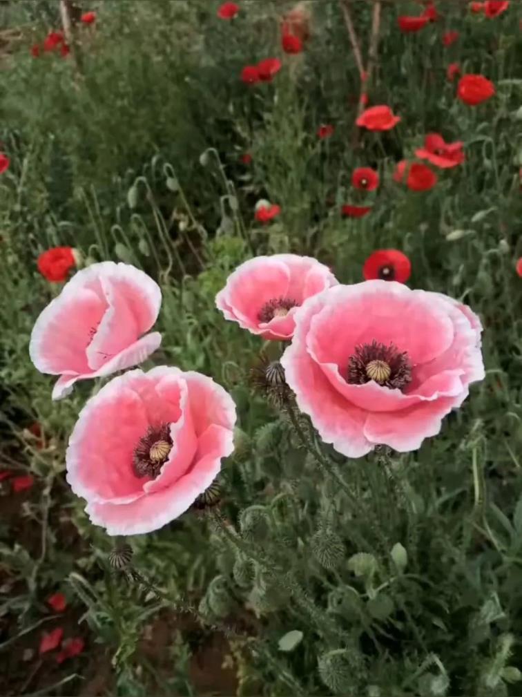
depth reading for the poppy seed pod at (327, 548) (metres):
0.553
the dark flower center at (379, 366) camera distance (metres):
0.476
the pink flower with white margin at (381, 364) camera range (metres):
0.477
distance the dark flower center at (379, 366) to the poppy seed pod at (327, 548) (metres):
0.119
the spot at (307, 325) depth (metres):
0.456
